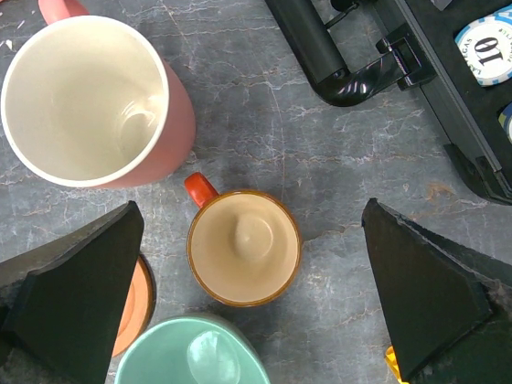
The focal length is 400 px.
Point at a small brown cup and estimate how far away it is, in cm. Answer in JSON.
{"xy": [243, 246], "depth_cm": 27.0}
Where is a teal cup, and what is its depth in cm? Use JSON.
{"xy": [191, 352], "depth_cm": 26.9}
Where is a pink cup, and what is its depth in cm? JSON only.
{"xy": [90, 101], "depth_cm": 24.0}
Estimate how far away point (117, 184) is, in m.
0.192
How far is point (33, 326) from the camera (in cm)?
7.7
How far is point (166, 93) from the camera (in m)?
0.181
